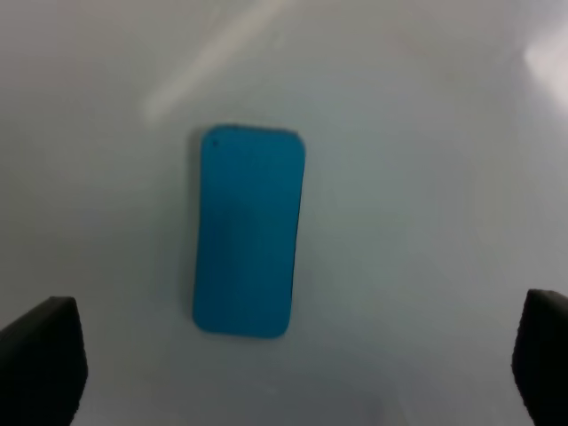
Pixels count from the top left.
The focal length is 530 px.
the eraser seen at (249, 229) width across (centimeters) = 4.6
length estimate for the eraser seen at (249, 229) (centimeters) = 10.2
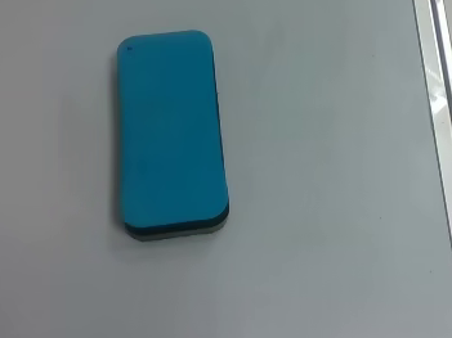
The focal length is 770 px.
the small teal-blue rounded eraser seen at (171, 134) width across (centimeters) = 4.8
